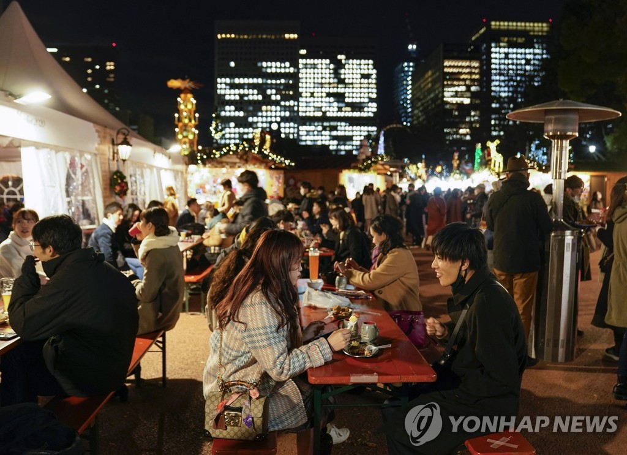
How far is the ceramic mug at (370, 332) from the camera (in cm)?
289.8
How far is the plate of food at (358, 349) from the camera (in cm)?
273.4
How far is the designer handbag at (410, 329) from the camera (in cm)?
358.6
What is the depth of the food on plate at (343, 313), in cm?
355.6
